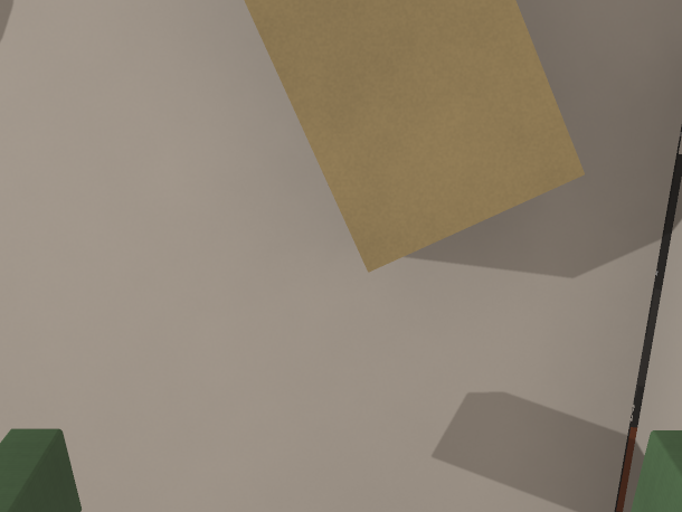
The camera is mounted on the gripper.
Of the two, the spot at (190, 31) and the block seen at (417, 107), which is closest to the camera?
block seen at (417, 107)
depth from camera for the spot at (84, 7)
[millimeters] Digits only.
170
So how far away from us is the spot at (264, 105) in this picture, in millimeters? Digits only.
174
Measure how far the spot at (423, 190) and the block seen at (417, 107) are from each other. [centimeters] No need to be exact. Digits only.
2
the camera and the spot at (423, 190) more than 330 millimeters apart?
no
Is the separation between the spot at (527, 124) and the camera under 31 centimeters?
yes
